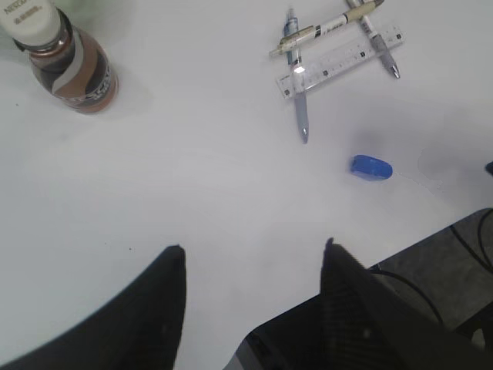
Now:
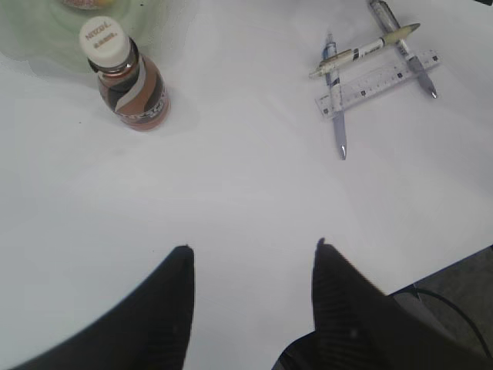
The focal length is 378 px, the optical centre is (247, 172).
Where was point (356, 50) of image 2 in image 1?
[318, 27]
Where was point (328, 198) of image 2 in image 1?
[290, 183]
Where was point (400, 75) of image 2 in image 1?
[363, 54]
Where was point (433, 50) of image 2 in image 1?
[397, 27]
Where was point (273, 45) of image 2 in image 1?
[231, 20]
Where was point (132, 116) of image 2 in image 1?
[73, 99]
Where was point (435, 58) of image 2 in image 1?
[399, 36]
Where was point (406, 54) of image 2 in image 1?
[369, 31]
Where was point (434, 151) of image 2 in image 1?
[396, 133]
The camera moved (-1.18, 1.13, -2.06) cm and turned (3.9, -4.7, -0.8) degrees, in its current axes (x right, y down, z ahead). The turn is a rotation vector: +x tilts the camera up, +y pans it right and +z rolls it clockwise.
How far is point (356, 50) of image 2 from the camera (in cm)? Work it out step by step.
Same point in image 1: (318, 27)
Lens distortion: small
With the camera's turn undone = (318, 27) rotated by (-3.9, 4.7, 0.8) degrees = (350, 55)
Parallax in x = 350 - 356 = -6 px, too small to triangulate
Depth ~ 43.4 cm
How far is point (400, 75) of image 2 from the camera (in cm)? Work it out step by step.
Same point in image 1: (363, 54)
Lens distortion: small
With the camera's turn undone = (363, 54) rotated by (-3.9, 4.7, 0.8) degrees = (397, 81)
Parallax in y = 81 - 75 = 6 px, too small to triangulate
Depth ~ 44.4 cm
